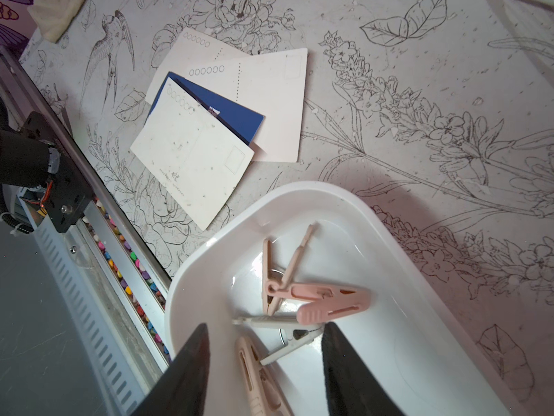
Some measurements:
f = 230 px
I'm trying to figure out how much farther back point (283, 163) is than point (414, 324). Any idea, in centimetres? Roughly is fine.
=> 5
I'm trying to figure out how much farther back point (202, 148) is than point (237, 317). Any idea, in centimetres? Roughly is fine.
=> 4
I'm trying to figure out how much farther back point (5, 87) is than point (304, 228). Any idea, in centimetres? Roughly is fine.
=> 19
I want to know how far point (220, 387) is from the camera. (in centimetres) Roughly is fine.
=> 17
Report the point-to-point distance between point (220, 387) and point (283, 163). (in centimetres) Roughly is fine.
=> 18
